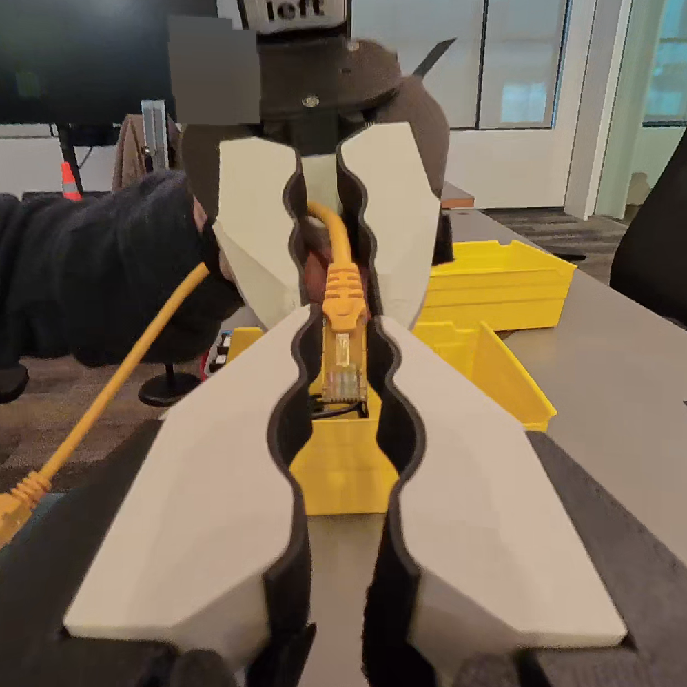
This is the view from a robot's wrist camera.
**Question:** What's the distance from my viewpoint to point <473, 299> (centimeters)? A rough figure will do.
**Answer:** About 86 centimeters.

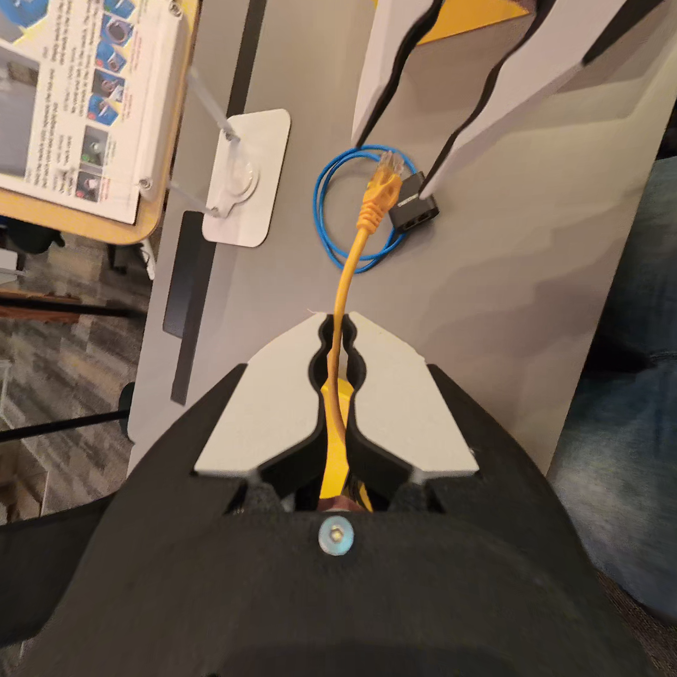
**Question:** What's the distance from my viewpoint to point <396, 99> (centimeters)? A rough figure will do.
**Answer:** About 38 centimeters.

